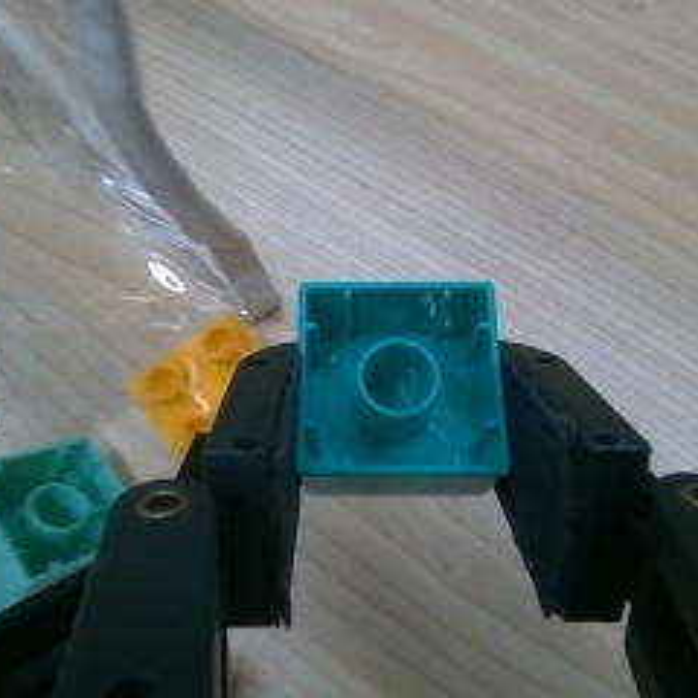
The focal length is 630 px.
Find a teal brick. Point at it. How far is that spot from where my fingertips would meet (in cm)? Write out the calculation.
Where the fingertips would meet: pixel (391, 386), depth: about 11.2 cm
Teal brick: pixel (396, 385), depth: about 10.1 cm
Ahead = object depth - fingertip depth = 10.1 - 11.2 = -1.1 cm
Right of the fingertips: about 0.0 cm
Down from the fingertips: about -0.1 cm
Straight-line distance = sqrt(ahead^2 + right^2 + down^2) = sqrt((-1.1)^2 + 0.0^2 + (-0.1)^2) = 1.1 cm
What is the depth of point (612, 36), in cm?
21.6
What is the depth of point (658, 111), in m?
0.201
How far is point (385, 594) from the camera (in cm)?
14.7
